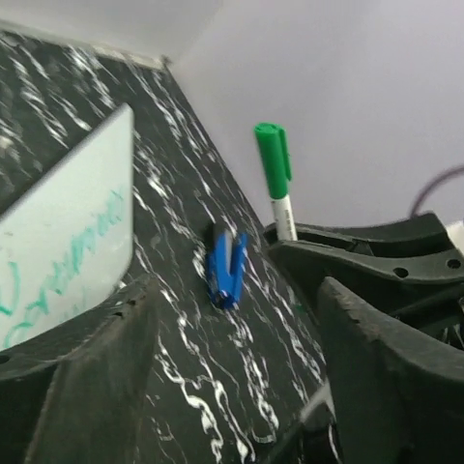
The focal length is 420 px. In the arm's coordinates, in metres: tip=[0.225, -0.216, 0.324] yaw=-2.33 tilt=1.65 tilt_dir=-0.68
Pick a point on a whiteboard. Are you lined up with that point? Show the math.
Whiteboard: pixel (42, 266)
Spot straight below the gripper: left of the picture
Offset right in the picture ≈ -0.031 m (measured parallel to the ground, though from here the point appears right of the landing spot)
Offset up in the picture ≈ 0.099 m
Picture right, in the arm's axes = (cos(yaw), sin(yaw)) = (cos(-2.33), sin(-2.33)) = (-0.688, -0.725)
Picture up, in the arm's axes = (-sin(yaw), cos(yaw)) = (0.725, -0.688)
Move = offset right · picture right + offset up · picture up = -0.031 · (-0.688, -0.725) + 0.099 · (0.725, -0.688) = (0.093, -0.046) m
Target = tip + move = (0.225, -0.216) + (0.093, -0.046) = (0.318, -0.262) m
Length of the move = √(0.093² + (-0.046)²) = 0.104 m
Lined up (within 0.02 m)? 0.104 ≥ 0.02, so no
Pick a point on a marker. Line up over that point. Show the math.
Marker: pixel (270, 132)
Spot straight below the gripper: left of the picture
Offset right in the picture ≈ -0.001 m
Offset up in the picture ≈ 0.078 m
Picture right, in the arm's axes = (cos(yaw), sin(yaw)) = (cos(-2.33), sin(-2.33)) = (-0.688, -0.725)
Picture up, in the arm's axes = (-sin(yaw), cos(yaw)) = (0.725, -0.688)
Move = offset right · picture right + offset up · picture up = -0.001 · (-0.688, -0.725) + 0.078 · (0.725, -0.688) = (0.057, -0.053) m
Target = tip + move = (0.225, -0.216) + (0.057, -0.053) = (0.282, -0.269) m
Length of the move = √(0.057² + (-0.053)²) = 0.078 m
Lined up before the move (within 0.02 m)? 0.078 ≥ 0.02, so no
